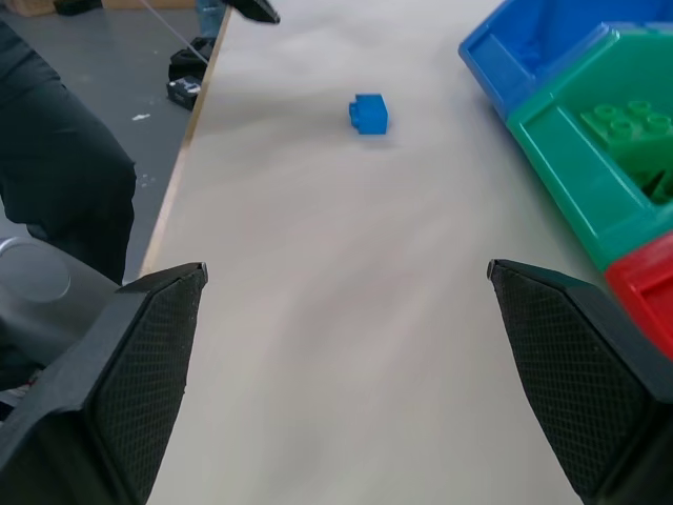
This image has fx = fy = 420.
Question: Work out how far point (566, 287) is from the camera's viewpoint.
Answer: 0.075 metres

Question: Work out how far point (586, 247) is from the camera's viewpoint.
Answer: 0.172 metres

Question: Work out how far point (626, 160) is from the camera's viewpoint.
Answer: 0.193 metres

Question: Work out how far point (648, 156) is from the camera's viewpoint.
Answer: 0.193 metres

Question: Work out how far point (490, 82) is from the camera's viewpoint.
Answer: 0.273 metres

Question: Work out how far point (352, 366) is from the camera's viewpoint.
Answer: 0.158 metres

